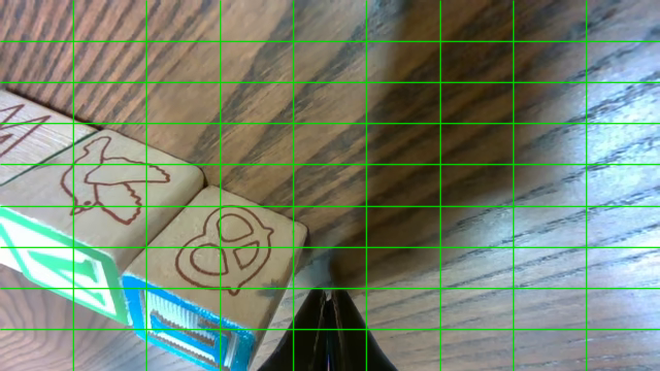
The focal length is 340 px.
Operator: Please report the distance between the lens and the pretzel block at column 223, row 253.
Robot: 7.5 centimeters
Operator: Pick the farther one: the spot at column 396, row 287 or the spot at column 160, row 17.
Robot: the spot at column 396, row 287
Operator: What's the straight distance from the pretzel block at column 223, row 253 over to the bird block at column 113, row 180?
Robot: 3.1 centimeters
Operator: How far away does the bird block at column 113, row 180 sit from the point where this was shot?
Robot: 7.7 centimeters
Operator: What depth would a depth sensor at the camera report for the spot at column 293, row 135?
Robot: 7.2 centimeters
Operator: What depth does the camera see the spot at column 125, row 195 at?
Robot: 7.6 centimeters
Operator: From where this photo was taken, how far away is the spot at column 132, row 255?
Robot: 6.9 centimeters
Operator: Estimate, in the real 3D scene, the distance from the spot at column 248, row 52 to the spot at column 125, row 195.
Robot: 4.3 centimeters
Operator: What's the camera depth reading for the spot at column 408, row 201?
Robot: 7.3 centimeters
